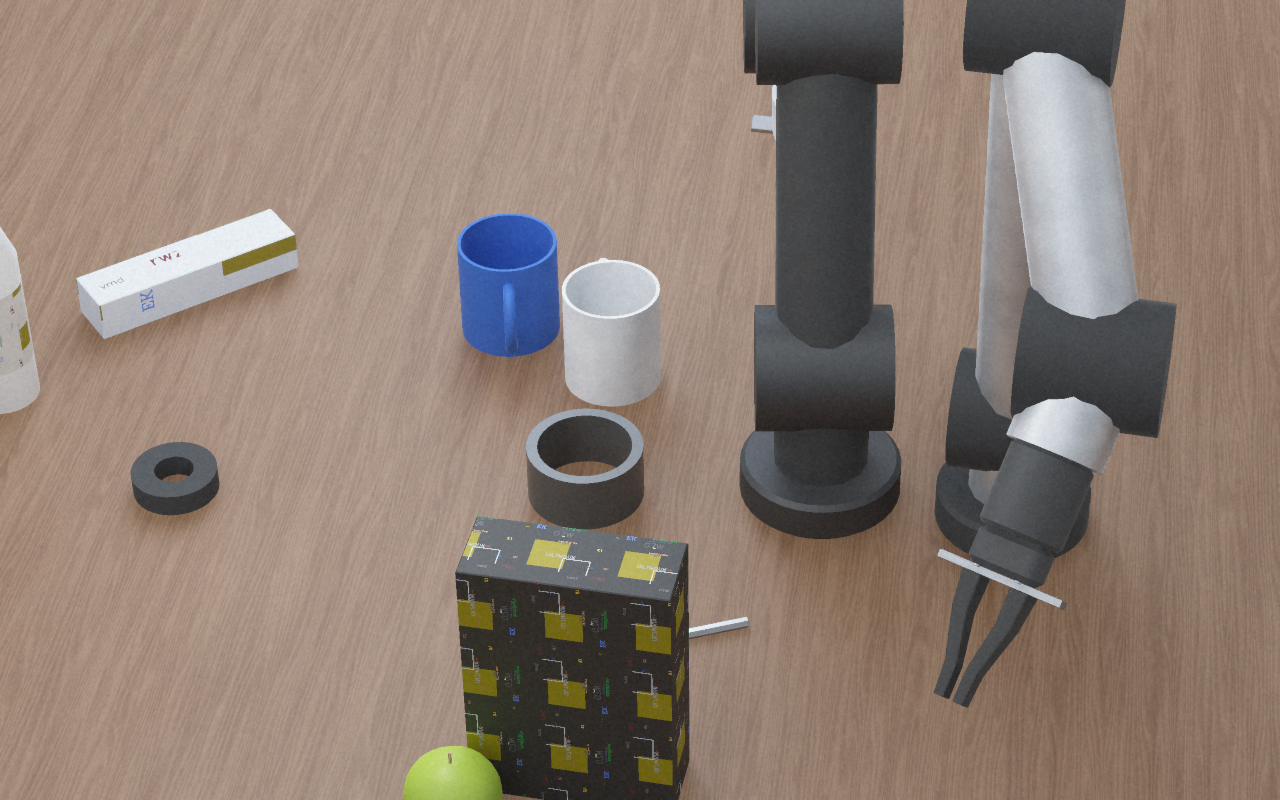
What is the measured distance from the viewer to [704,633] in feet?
7.684

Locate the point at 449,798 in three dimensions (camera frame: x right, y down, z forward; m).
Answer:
(-0.133, 0.277, 2.141)

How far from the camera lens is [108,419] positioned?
2.562 metres

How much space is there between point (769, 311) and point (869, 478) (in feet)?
0.536

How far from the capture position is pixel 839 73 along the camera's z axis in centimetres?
226.9

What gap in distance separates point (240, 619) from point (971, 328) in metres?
0.692

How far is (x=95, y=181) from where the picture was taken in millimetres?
2835

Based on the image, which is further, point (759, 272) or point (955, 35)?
point (955, 35)

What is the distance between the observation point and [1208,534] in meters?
2.429

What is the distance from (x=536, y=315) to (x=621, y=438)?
17.7cm

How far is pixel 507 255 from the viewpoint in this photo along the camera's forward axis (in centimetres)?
265.4

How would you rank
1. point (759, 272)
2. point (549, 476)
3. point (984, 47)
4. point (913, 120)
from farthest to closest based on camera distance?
point (913, 120)
point (759, 272)
point (549, 476)
point (984, 47)

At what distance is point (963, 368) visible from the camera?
92.76 inches

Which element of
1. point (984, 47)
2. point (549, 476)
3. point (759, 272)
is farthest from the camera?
point (759, 272)

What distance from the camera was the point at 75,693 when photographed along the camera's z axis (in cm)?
230.7

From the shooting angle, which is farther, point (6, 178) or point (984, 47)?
point (6, 178)

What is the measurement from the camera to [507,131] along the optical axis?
9.482 ft

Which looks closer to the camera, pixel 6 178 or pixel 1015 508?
pixel 1015 508

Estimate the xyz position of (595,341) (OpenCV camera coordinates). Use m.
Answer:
(-0.037, -0.048, 2.526)

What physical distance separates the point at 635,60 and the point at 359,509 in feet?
2.292

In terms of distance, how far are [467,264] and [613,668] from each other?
56.4cm

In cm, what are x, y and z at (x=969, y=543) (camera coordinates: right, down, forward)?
(25.7, 11.2, 240.3)

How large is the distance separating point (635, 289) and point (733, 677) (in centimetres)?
41.1
